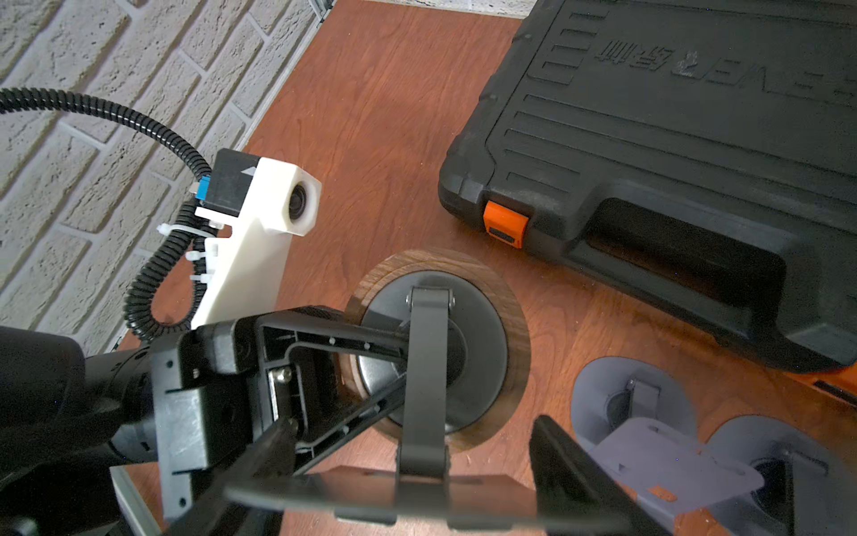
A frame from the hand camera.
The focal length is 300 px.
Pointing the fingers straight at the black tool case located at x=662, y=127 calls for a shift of 178 mm to the right and 73 mm up.
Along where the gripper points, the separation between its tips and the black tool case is 174 mm.
